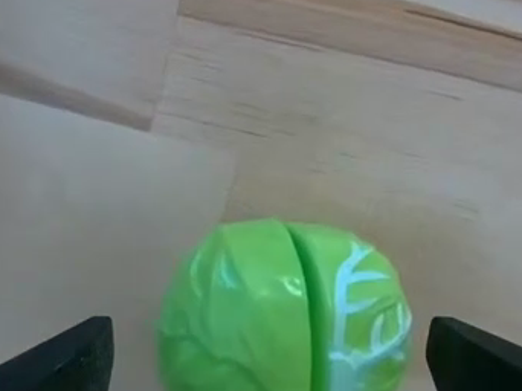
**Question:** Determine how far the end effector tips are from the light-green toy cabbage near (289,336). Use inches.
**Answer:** Approximately 0.7 inches.

